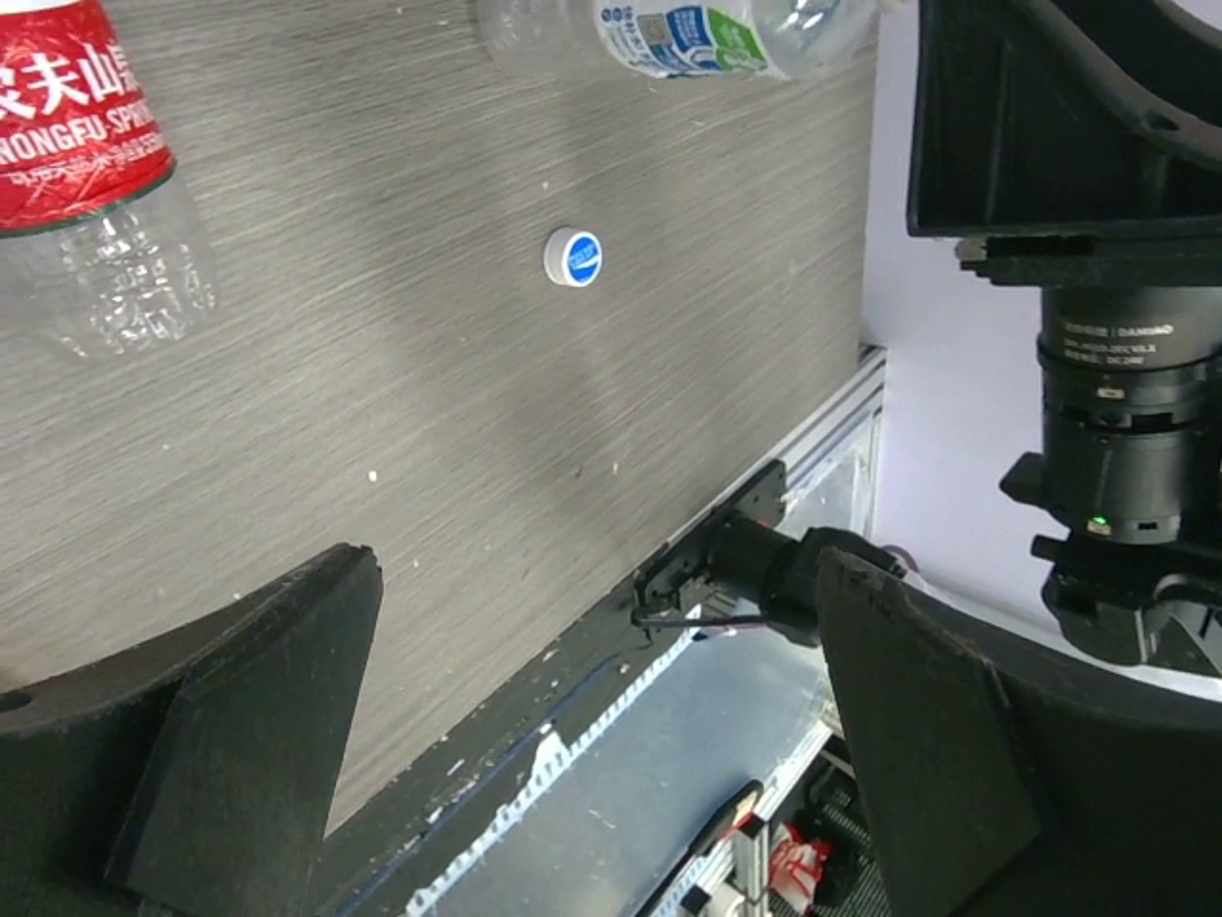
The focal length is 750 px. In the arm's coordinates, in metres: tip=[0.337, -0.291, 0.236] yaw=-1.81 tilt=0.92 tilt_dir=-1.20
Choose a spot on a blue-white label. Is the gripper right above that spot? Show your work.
Blue-white label: at (663, 39)
Going straight down, the gripper lands at: (177, 356)
Offset right in the image ≈ 0.147 m
Offset up in the image ≈ 0.111 m
Image right, in the arm's axes = (cos(yaw), sin(yaw)) = (cos(-1.81), sin(-1.81)) = (-0.237, -0.972)
Image up, in the arm's axes = (-sin(yaw), cos(yaw)) = (0.972, -0.237)
Move = offset right × image right + offset up × image up = 0.147 × (-0.237, -0.972) + 0.111 × (0.972, -0.237) = (0.073, -0.169) m
Goal = tip + move = (0.337, -0.291) + (0.073, -0.169) = (0.410, -0.460) m
Length of the move = √(0.073² + (-0.169)²) = 0.184 m
Lined up (within 0.02 m)? 0.184 ≥ 0.02, so no
